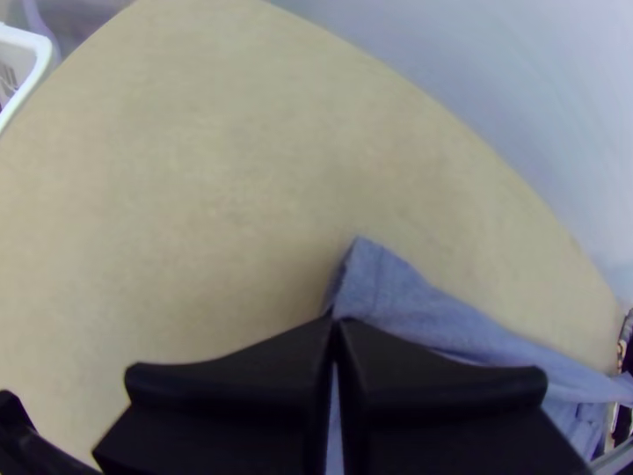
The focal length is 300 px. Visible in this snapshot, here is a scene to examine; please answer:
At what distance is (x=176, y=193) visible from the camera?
15.4 cm

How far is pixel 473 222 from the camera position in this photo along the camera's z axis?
235mm

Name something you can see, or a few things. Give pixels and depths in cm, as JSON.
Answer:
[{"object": "t-shirt", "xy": [409, 303], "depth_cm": 18.6}]

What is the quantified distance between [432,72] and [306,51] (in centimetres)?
17.9

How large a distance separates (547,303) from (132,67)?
0.442 m

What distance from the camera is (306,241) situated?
175 millimetres

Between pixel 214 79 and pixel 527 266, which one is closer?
pixel 214 79

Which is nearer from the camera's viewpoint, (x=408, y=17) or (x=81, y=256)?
(x=81, y=256)

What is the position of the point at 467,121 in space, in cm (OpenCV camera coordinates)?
(19.8, -15.5, 34.6)

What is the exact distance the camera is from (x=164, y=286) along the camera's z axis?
14.0cm

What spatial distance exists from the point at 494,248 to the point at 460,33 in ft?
0.761

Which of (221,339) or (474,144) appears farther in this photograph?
(474,144)

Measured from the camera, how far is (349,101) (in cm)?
21.5

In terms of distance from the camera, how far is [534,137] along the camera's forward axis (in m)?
0.318

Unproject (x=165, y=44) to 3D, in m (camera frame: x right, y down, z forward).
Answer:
(-0.114, -0.143, 0.171)

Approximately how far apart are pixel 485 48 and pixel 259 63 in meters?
0.246

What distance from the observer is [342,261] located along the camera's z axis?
17.8 cm

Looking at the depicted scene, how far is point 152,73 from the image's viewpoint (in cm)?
16.3
